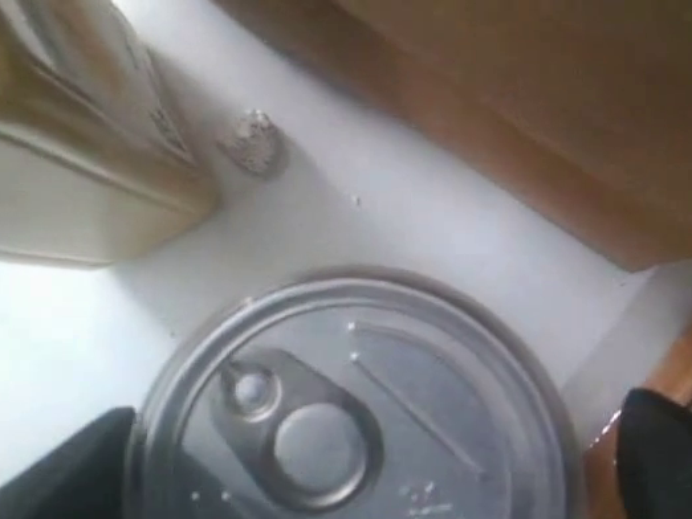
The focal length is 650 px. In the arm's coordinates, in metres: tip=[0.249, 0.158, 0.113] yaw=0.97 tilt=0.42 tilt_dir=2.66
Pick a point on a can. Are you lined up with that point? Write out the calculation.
Can: pixel (345, 450)
Where the gripper would land: (364, 460)
Offset right in the image ≈ -0.003 m
Offset up in the image ≈ 0.006 m
Image right, in the arm's axes = (cos(yaw), sin(yaw)) = (cos(0.97), sin(0.97)) = (0.565, 0.825)
Image up, in the arm's axes = (-sin(yaw), cos(yaw)) = (-0.825, 0.565)
Move = offset right · image right + offset up · image up = -0.003 · (0.565, 0.825) + 0.006 · (-0.825, 0.565) = (-0.007, 0.001) m
Target = tip + move = (0.249, 0.158) + (-0.007, 0.001) = (0.242, 0.159) m
Length of the move = √((-0.007)² + 0.001²) = 0.007 m
Lined up (within 0.02 m)? 0.007 < 0.02, so yes
